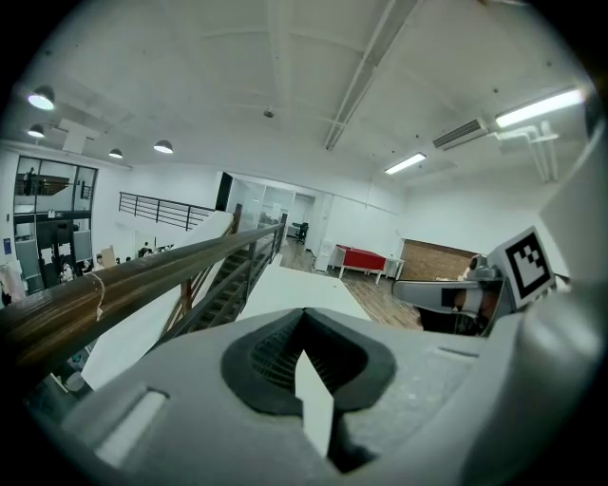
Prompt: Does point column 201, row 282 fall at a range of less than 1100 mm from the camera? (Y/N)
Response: N.

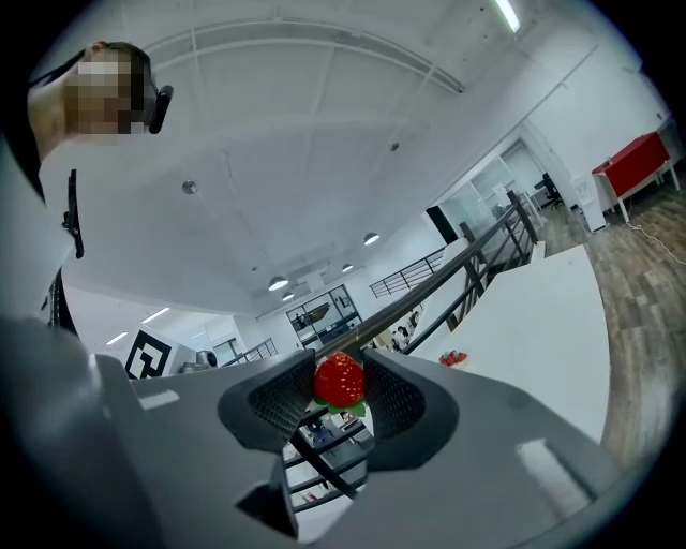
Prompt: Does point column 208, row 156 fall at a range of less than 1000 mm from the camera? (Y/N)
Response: N.

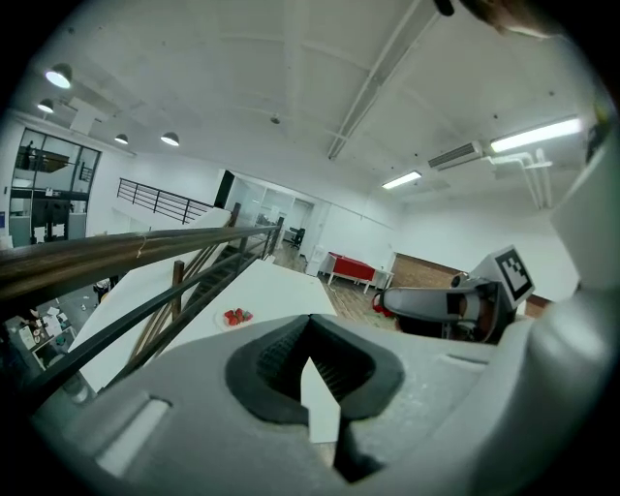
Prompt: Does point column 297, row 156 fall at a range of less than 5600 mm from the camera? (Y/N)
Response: Y.

